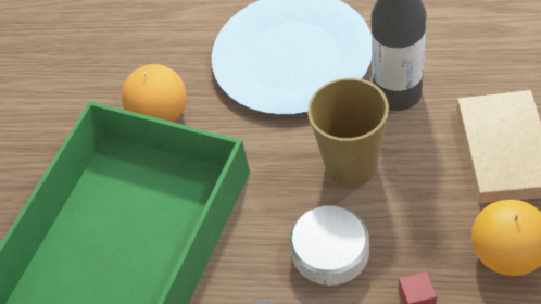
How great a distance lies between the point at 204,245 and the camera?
2.887ft

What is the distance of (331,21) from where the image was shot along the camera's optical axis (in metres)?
1.078

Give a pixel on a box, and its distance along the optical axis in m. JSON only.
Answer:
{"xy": [506, 148], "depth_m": 0.915}

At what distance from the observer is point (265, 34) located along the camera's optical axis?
108.6 centimetres

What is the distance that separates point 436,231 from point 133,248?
344mm

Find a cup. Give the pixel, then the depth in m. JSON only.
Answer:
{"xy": [349, 118], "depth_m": 0.931}

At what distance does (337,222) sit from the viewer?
0.873 metres

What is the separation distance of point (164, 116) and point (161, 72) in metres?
0.056

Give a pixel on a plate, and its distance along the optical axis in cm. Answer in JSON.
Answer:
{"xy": [289, 50], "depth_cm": 106.4}

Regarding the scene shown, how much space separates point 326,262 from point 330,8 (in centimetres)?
39.4

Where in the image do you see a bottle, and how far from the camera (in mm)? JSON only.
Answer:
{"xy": [399, 30], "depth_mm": 877}

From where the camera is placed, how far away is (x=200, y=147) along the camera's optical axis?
0.951m

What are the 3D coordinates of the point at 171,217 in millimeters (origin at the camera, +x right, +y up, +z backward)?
(-118, -78, -938)

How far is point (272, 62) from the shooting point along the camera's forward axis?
1.056 meters

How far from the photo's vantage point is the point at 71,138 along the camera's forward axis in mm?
944

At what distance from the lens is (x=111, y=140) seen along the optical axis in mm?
1015

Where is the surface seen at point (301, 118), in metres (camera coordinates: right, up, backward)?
(0.038, 0.042, -1.002)
